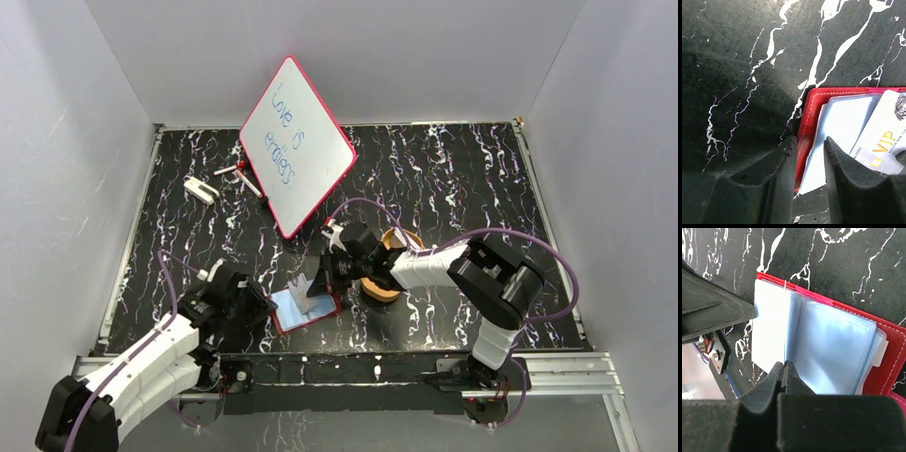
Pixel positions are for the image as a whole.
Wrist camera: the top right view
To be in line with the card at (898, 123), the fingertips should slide 2.9 inches to the right.
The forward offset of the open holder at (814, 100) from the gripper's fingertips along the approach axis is 0.5 inches.
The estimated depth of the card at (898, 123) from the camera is 6.6 inches.
